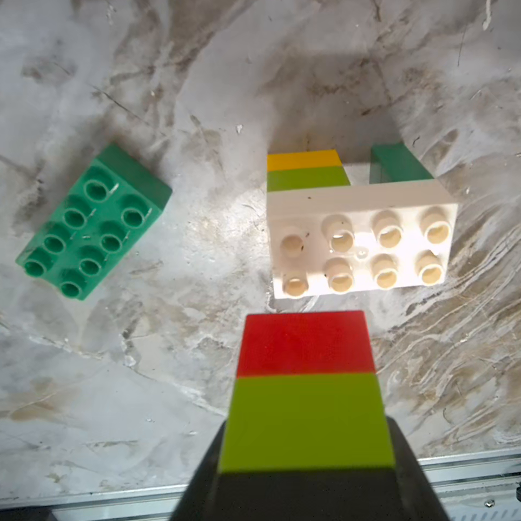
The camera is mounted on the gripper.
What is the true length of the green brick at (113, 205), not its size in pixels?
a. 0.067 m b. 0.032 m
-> a. 0.067 m
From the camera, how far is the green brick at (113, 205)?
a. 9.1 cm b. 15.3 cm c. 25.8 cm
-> b. 15.3 cm
